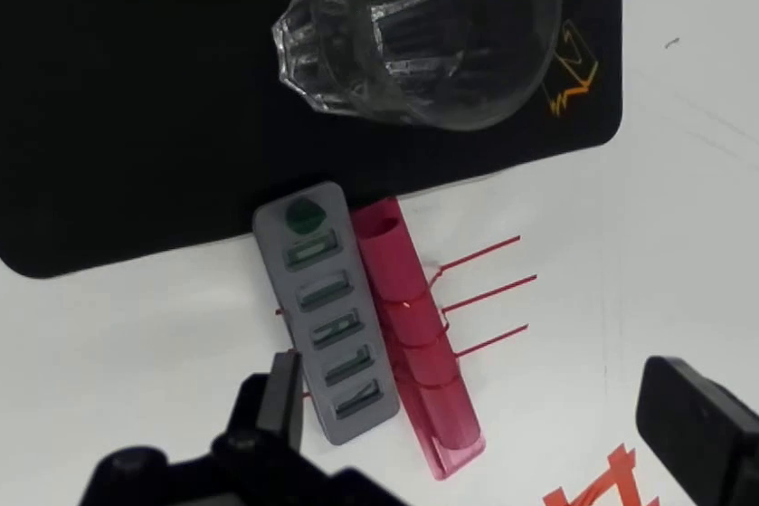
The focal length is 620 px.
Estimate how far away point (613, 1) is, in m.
0.380
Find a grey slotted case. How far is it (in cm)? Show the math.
Pixel: (327, 313)
Endpoints: (288, 328), (373, 300)
Size in pixels = sqrt((373 - 288)^2 + (328 - 300)^2) = 89 px
Physical size: about 5.0 cm
Depth = focal length * physical size / size in pixels = 620 * 5.0 / 89 = 34.8 cm
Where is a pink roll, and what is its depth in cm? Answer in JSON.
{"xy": [414, 338], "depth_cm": 35.0}
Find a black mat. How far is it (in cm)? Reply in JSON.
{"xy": [121, 111], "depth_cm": 27.9}
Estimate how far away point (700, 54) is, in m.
0.425
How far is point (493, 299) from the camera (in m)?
0.400
